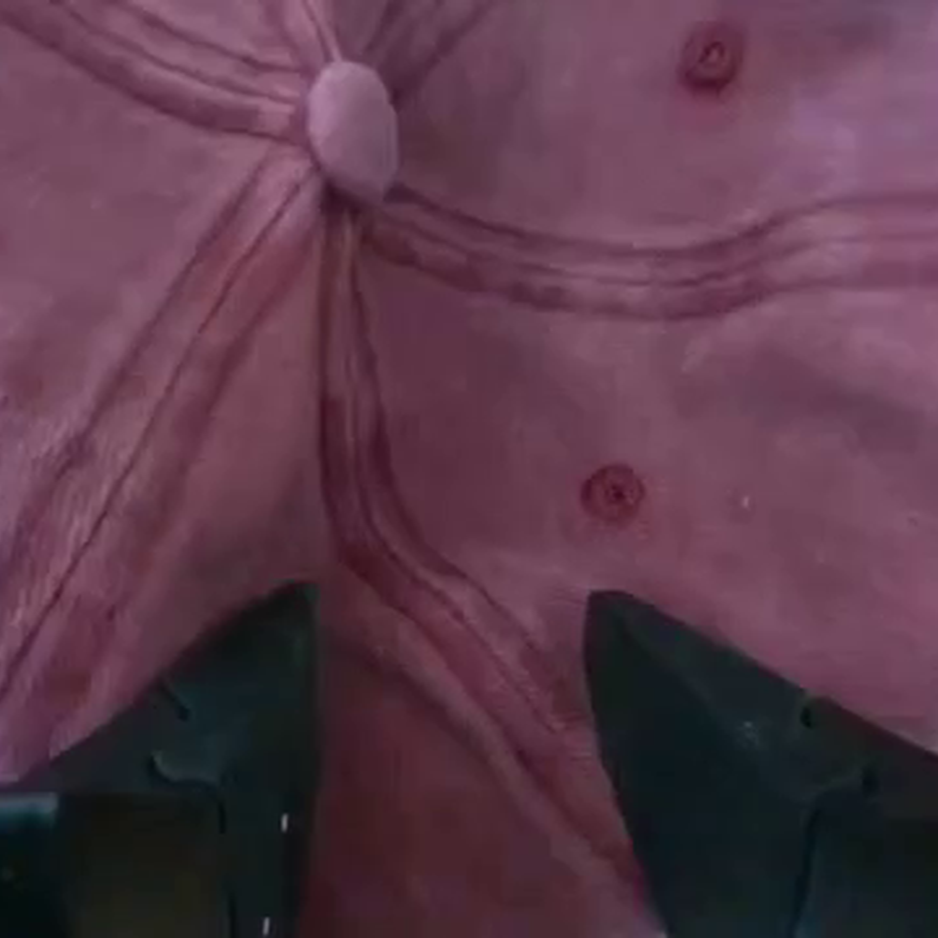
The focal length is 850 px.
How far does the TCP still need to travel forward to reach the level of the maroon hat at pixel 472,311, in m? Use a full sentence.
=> Projected onto the approach axis, the distance from the fingertips to the maroon hat at pixel 472,311 comes to 0.034 m.
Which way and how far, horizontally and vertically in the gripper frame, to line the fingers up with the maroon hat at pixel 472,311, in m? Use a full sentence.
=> To line the gripper up with the maroon hat at pixel 472,311 in its own frame, it should move 0.002 m right and 0.035 m up.
